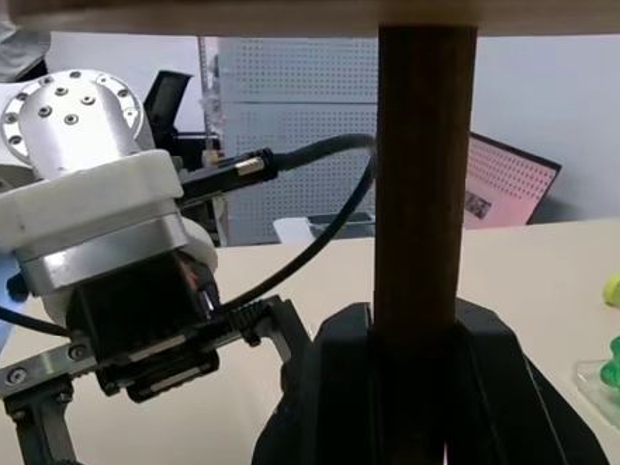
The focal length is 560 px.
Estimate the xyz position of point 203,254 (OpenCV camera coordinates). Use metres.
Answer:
(-0.037, 0.008, 0.199)

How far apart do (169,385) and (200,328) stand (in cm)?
2.6

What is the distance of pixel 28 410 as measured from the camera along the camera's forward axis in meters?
0.187

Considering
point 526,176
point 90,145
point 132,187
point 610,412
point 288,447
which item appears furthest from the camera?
point 526,176

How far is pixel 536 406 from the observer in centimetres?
6.3

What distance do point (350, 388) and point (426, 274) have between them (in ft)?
0.061

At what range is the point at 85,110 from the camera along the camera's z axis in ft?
0.752

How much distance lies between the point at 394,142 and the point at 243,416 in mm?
330

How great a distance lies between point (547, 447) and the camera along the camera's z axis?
0.059 m

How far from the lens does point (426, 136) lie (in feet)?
0.229

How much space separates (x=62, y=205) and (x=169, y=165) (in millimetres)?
33

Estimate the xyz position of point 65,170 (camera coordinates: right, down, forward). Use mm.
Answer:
(-91, -23, 214)

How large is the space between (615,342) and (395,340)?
0.364 meters

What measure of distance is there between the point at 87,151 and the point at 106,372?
0.085 metres

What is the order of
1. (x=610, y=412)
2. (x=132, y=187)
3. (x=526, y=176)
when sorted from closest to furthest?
(x=132, y=187)
(x=610, y=412)
(x=526, y=176)

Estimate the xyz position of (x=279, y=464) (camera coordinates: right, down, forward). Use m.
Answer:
(-0.003, 0.026, 0.061)

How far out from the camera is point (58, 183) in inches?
6.36

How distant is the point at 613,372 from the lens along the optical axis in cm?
37.0

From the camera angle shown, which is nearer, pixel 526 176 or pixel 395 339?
pixel 395 339

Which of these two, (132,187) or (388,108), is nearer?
(388,108)

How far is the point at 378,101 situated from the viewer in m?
0.073

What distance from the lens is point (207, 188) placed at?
20.5 cm

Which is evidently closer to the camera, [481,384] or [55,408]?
[481,384]
